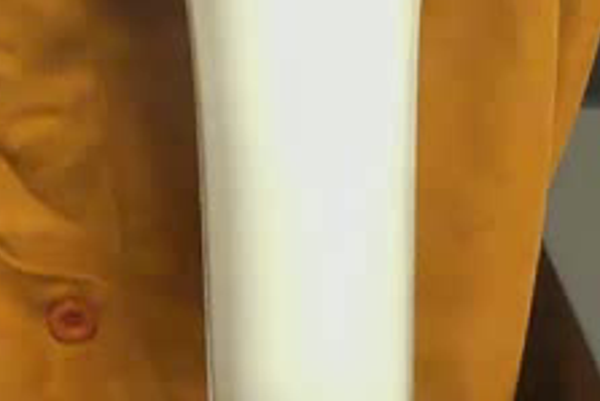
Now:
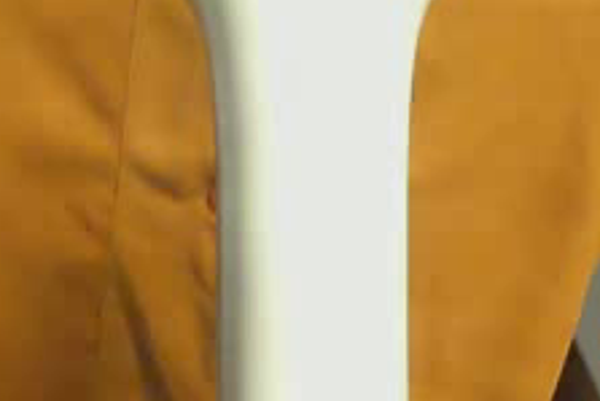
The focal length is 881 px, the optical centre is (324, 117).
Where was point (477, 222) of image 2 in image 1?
hidden
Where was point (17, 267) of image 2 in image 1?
out of view
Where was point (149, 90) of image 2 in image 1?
out of view
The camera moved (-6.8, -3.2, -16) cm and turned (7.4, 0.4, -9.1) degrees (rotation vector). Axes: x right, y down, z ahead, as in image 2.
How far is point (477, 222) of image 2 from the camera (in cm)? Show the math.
In image 1: hidden, so can't triangulate
Depth by eye ≈ 38.6 cm
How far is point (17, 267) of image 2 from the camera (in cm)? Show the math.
In image 1: out of view, so can't triangulate
Depth by eye ≈ 38.1 cm
